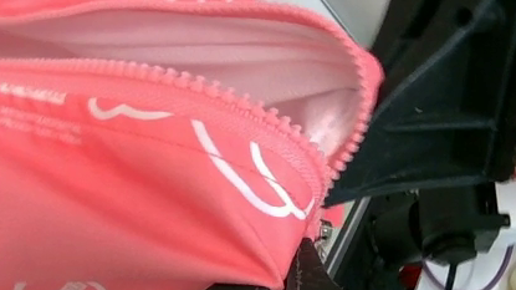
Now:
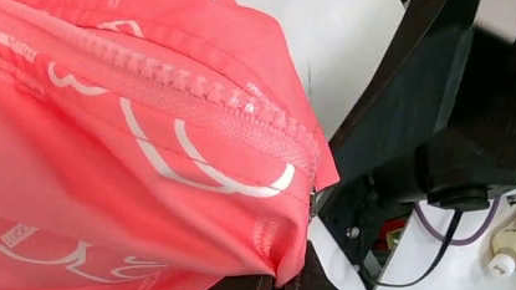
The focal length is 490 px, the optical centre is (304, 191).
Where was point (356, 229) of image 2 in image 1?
out of view
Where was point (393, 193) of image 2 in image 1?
[398, 257]
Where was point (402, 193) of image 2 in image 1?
[406, 255]
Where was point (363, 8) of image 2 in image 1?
hidden
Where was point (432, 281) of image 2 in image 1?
out of view
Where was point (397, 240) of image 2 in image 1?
out of view
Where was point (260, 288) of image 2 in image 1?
on the gripper
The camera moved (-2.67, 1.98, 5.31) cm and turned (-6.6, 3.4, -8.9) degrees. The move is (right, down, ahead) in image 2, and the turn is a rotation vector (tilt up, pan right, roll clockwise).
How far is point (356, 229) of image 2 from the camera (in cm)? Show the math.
Same point in image 1: out of view, so can't triangulate
Estimated depth ≈ 46.4 cm
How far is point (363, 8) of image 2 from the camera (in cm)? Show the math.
Same point in image 1: hidden, so can't triangulate
Estimated depth ≈ 54.3 cm
